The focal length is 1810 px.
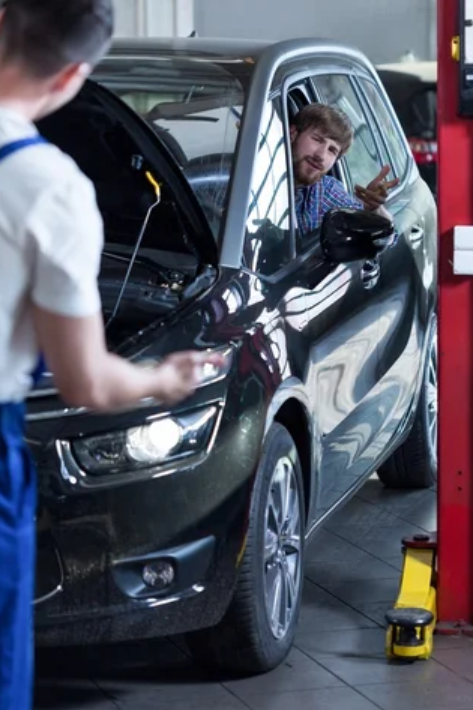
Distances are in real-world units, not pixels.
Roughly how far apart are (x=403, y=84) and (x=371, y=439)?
1206cm

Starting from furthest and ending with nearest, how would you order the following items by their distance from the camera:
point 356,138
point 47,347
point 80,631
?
1. point 356,138
2. point 80,631
3. point 47,347

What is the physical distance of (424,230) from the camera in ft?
22.7

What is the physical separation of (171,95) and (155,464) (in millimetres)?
1679

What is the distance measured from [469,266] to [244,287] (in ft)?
2.19

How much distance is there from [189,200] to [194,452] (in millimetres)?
794

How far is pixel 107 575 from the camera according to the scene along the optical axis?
4504 millimetres

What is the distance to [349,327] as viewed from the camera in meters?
5.73

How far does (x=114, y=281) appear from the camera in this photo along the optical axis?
518 cm

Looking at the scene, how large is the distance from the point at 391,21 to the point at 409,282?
19675 millimetres

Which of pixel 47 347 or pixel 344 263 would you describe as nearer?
pixel 47 347

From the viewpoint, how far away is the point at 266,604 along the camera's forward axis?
4940 mm

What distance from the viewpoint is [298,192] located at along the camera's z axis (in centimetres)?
584

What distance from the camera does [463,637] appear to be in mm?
5405

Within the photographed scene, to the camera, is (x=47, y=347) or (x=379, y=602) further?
(x=379, y=602)

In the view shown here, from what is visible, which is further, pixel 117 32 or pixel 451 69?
pixel 117 32

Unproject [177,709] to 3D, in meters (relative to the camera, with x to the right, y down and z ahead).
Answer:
(-0.15, 0.94, 4.80)

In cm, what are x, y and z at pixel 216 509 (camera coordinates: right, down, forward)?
(-5, 39, 463)

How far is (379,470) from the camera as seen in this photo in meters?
7.49

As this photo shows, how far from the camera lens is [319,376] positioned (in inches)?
212

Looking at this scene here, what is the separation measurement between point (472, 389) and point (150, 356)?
1120 millimetres

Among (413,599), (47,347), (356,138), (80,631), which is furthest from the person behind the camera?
(356,138)

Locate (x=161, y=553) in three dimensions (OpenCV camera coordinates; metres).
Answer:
(-0.19, 0.50, 4.54)
